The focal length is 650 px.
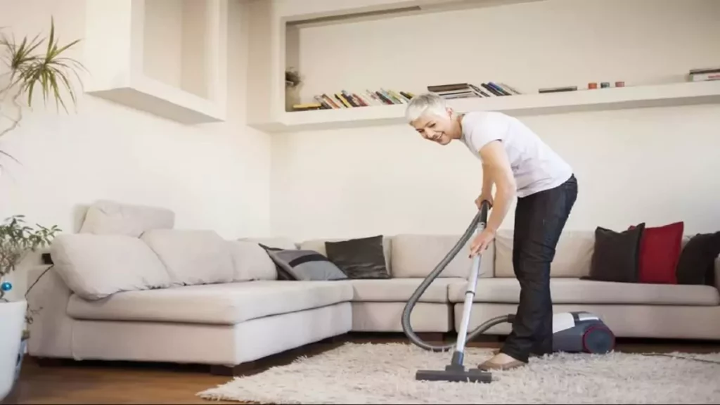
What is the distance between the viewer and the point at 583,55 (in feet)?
16.4

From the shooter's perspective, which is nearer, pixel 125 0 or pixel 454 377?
pixel 454 377

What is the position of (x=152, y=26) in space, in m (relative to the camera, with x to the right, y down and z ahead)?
(-1.41, -1.20, 4.41)

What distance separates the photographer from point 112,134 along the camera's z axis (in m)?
3.87

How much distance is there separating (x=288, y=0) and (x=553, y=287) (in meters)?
3.15

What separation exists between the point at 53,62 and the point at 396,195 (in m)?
2.86

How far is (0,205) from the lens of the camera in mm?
3178

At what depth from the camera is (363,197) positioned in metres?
5.41

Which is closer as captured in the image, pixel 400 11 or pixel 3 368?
pixel 3 368

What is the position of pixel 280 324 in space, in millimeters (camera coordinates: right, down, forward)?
(-376, 580, 3090)

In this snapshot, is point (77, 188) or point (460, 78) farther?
point (460, 78)

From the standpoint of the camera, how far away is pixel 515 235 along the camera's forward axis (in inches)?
115

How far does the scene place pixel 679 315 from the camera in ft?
11.9

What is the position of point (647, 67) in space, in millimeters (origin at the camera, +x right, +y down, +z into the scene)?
(2139, -1008, 4836)

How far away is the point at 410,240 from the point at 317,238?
3.28 ft

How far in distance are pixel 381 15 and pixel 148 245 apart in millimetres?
3061

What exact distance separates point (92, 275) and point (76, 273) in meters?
0.07

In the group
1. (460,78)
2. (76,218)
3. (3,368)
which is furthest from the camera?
(460,78)

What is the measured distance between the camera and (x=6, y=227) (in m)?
2.88

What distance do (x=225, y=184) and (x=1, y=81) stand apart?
2015 millimetres

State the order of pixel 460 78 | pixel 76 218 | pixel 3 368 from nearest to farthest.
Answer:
1. pixel 3 368
2. pixel 76 218
3. pixel 460 78

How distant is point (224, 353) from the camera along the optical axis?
2.74 metres

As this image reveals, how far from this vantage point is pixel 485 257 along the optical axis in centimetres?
456
